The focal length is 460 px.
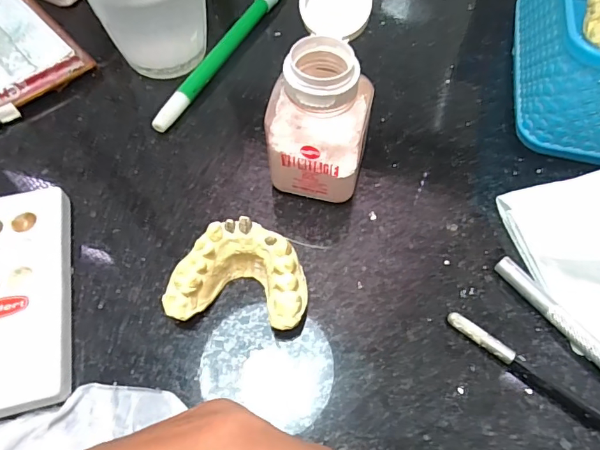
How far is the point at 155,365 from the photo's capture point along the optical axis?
0.610 ft

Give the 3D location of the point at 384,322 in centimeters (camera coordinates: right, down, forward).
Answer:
(3.6, 4.1, 19.2)

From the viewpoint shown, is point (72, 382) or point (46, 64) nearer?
point (72, 382)

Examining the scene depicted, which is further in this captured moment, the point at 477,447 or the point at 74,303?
the point at 74,303

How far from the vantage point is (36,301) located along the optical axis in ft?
0.619

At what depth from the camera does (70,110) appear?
0.253m

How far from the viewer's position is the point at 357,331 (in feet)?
0.626

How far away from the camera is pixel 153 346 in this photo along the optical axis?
190 millimetres

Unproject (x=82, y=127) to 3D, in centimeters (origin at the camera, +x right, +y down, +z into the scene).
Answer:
(-11.3, -5.1, 24.7)

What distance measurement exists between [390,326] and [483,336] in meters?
0.037

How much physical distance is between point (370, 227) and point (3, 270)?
0.515ft

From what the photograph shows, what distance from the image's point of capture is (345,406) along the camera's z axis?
17.6 cm

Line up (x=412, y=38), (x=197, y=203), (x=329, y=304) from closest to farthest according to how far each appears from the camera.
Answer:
(x=329, y=304), (x=197, y=203), (x=412, y=38)

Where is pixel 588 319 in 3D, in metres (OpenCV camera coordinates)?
(0.119, 0.039, 0.185)

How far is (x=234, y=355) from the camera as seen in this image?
18.7cm

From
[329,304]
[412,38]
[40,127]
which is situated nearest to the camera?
[329,304]

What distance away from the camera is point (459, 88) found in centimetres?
25.8

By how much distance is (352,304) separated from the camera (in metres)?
0.197

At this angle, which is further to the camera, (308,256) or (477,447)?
(308,256)

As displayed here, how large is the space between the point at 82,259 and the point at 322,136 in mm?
119

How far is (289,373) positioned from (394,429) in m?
0.045

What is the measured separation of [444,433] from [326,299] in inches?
2.71

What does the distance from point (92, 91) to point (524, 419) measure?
0.265 m
